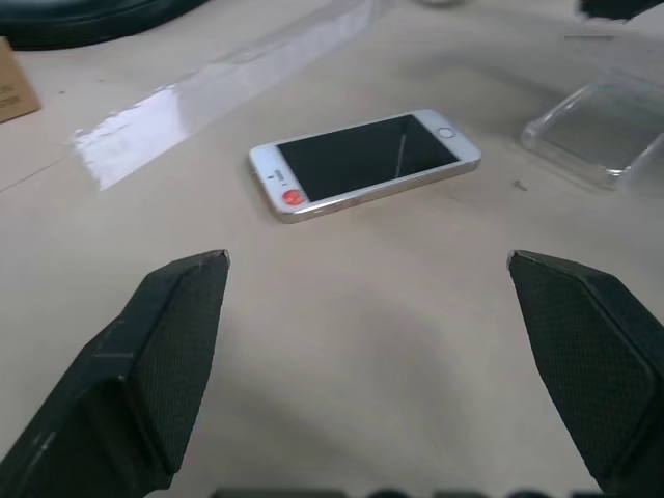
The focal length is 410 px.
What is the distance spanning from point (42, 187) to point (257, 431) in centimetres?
16.8

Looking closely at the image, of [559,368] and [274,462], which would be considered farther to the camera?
[274,462]

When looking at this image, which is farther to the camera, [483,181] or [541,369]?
[483,181]

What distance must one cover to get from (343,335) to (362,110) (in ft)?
0.524

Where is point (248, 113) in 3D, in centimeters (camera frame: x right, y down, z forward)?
(-5.1, -8.4, 25.0)

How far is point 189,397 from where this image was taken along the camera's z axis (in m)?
0.075

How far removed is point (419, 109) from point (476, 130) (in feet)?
0.126

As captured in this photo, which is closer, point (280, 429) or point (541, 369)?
point (541, 369)

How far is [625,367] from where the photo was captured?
6.2 cm

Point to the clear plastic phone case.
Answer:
[600, 131]

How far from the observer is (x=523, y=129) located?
246 millimetres

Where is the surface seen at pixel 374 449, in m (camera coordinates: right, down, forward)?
(0.013, 0.060, 0.121)

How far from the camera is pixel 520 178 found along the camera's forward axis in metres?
0.215

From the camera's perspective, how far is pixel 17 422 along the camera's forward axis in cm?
11.9

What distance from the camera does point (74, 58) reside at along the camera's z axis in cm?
29.7

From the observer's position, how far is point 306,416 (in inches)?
4.97

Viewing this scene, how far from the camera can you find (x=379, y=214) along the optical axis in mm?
195

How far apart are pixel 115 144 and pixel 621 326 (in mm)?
242
